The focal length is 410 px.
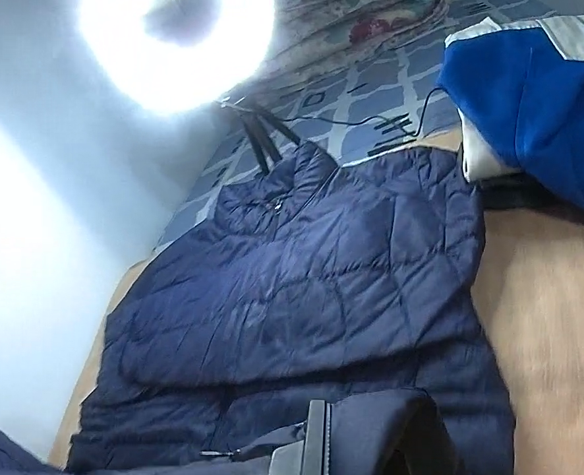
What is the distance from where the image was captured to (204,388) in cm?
41.0

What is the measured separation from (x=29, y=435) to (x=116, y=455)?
0.32 m

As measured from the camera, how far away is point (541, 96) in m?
0.30

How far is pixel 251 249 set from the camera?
0.56m

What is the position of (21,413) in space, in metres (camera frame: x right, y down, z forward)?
(-0.494, 0.288, 0.559)

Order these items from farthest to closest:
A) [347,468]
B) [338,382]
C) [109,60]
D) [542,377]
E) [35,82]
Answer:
[35,82] > [109,60] > [338,382] > [542,377] > [347,468]

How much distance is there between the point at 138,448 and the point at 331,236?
0.33 m

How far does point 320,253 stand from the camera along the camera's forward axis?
1.443 ft

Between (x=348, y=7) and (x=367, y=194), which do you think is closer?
(x=367, y=194)

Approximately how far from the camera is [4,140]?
0.66 metres

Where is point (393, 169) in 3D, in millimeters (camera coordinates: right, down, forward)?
(124, -86, 494)

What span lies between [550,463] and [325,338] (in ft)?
0.73

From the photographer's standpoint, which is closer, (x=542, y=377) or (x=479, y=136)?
(x=542, y=377)

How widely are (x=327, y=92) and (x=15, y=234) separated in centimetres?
75.6

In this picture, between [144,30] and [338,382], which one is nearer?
[338,382]

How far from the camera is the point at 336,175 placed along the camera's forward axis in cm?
54.9

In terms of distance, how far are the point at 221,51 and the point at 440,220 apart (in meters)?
0.43

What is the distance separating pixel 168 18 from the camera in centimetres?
57.1

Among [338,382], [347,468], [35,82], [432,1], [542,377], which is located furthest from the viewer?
[432,1]

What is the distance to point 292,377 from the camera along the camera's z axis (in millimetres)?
346

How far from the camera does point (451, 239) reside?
0.35 meters

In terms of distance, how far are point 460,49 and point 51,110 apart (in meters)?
0.81

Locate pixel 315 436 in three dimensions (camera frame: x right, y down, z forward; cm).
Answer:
(0.5, 5.0, 9.4)
